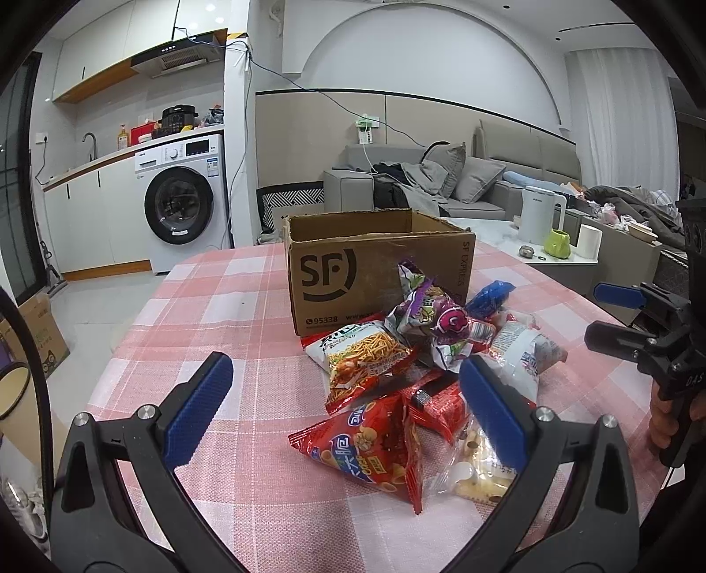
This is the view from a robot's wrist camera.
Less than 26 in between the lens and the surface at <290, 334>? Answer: Yes
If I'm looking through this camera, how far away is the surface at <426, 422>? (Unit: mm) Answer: 211
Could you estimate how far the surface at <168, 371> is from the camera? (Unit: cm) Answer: 28.6
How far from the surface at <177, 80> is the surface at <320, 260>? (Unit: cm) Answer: 318.9
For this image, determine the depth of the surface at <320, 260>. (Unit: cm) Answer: 30.6
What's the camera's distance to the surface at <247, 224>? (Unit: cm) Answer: 210.0
